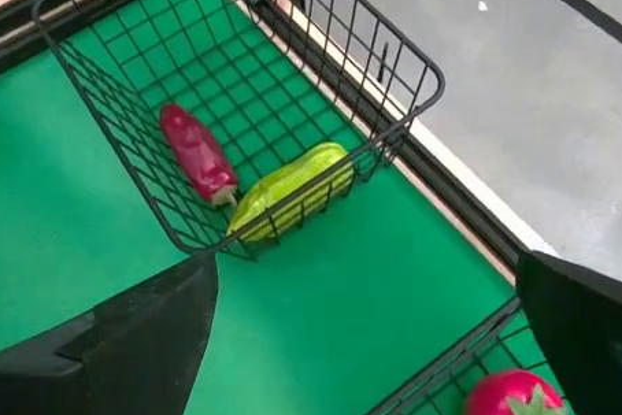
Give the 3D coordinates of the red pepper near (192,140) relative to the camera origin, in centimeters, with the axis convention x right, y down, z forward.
(-13.2, -5.1, 41.8)
